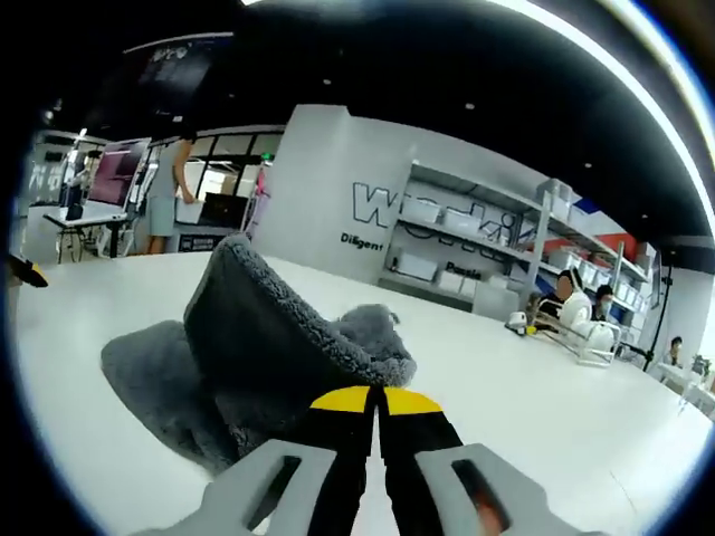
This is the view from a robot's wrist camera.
pixel (279, 178) observed depth	8.5 feet
3D distance between pixel (383, 235) and pixel (425, 295)	2.8 feet
depth to the lettered white wall at (372, 168)	8.7 feet
pixel (383, 235) distance from viewpoint	8.9 feet
viewer distance to pixel (425, 295)	8.7 feet
farther from camera (pixel (495, 236) vs pixel (326, 308))	pixel (495, 236)
pixel (474, 169) observed depth	8.3 feet
